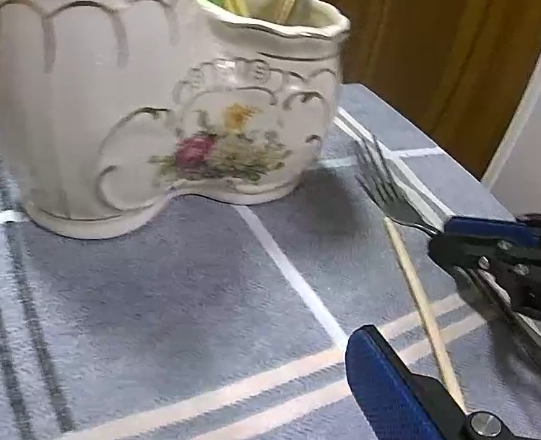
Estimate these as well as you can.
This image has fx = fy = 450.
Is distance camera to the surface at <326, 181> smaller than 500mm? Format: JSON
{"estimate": true}
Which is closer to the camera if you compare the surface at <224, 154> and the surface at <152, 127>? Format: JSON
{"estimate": "surface at <152, 127>"}
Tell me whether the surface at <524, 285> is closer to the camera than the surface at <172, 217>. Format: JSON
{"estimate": true}
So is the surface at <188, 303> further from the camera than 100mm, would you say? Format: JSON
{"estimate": true}
